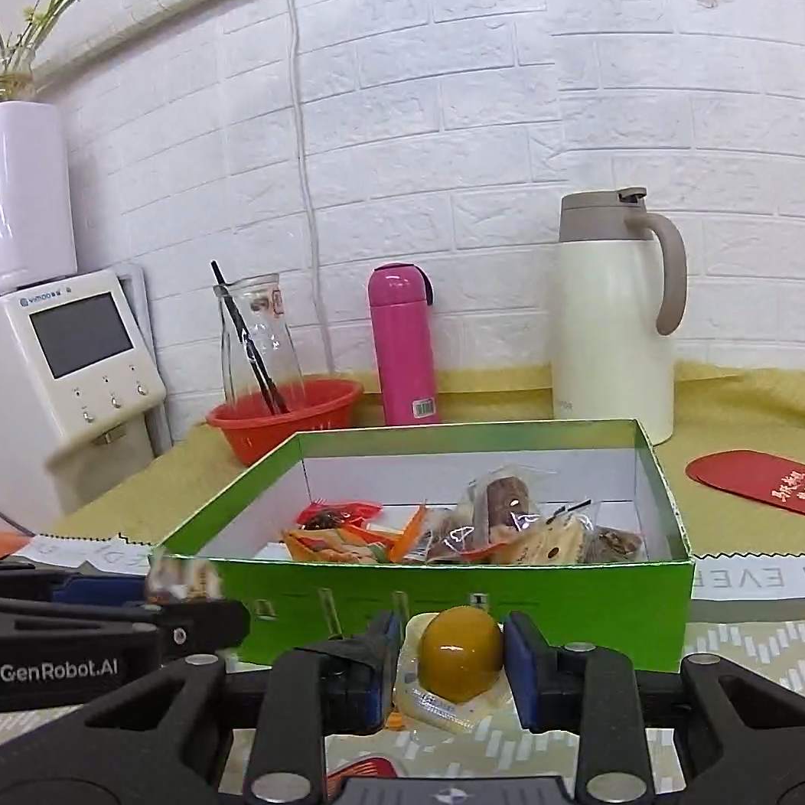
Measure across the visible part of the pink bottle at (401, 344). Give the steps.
True span ≈ 5.9 cm
Opposite edges: (375, 346), (430, 343)
Span in pixels = sqrt((430 - 375)^2 + (346 - 343)^2) = 55 px
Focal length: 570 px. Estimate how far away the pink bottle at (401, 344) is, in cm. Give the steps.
Distance = focal length * true span / span in pixels = 570 * 5.9 / 55 = 61.1 cm
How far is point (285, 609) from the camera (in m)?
0.267
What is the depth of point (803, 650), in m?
0.246
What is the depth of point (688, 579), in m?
0.222
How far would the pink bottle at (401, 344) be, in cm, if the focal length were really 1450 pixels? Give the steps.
Distance = focal length * true span / span in pixels = 1450 * 5.9 / 55 = 155.5 cm
